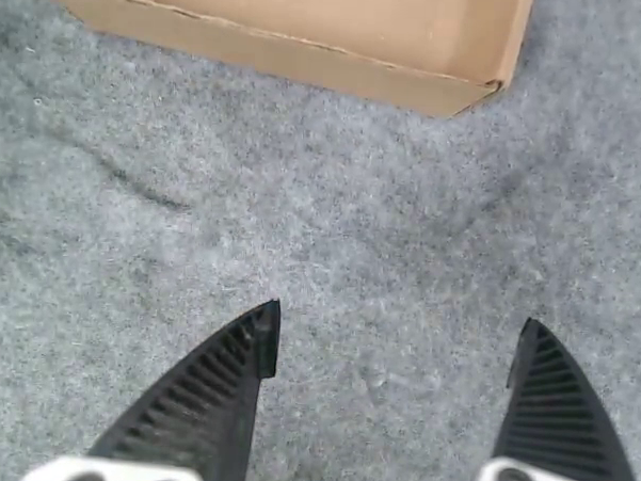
From the viewpoint of this photo, point x=205, y=357 is 11 centimeters away.
From where the picture was taken, point x=204, y=302 is about 21 centimeters away.
From the camera's viewpoint, the closer of point x=51, y=478 and point x=382, y=357 is point x=51, y=478.
The range from the camera to point x=292, y=431 is 21 centimeters.
The photo places point x=263, y=291 at a depth of 21 centimeters.
The scene depth at point x=339, y=353 is 21 centimeters.
